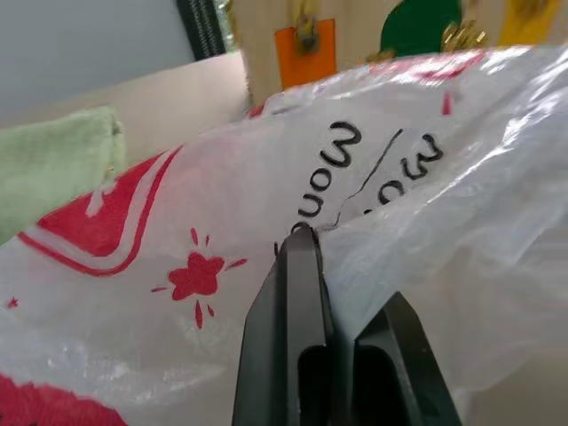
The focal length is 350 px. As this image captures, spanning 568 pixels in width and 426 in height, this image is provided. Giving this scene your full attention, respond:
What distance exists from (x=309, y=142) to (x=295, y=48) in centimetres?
21.2

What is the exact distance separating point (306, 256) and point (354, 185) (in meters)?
0.039

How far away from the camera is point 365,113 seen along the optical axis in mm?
101

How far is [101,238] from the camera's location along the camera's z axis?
0.426 feet

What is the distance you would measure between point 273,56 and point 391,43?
0.101 meters

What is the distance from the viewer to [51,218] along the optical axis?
0.447 ft

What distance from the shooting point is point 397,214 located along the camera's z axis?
0.071 metres

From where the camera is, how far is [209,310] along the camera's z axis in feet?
0.394

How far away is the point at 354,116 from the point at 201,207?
0.196 ft

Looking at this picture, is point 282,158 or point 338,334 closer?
point 338,334

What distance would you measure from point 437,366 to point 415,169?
0.052 metres

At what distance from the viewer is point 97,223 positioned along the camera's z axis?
0.130m

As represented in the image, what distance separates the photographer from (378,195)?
10.1 centimetres

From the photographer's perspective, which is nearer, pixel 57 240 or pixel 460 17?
pixel 57 240

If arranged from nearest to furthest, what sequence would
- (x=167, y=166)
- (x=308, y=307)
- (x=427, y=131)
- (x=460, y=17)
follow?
1. (x=308, y=307)
2. (x=427, y=131)
3. (x=167, y=166)
4. (x=460, y=17)

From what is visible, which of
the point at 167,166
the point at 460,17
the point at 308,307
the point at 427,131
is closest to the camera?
the point at 308,307

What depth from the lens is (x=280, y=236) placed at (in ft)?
0.373

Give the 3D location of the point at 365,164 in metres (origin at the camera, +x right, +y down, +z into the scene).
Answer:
(0.024, -0.015, 0.105)

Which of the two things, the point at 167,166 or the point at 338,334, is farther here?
the point at 167,166

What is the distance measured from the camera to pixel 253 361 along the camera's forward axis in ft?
0.198

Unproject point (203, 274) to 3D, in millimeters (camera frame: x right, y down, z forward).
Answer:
(-28, 21, 122)

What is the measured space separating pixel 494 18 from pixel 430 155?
11.40 inches

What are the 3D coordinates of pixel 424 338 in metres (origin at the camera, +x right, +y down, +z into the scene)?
(0.025, 0.022, 0.062)
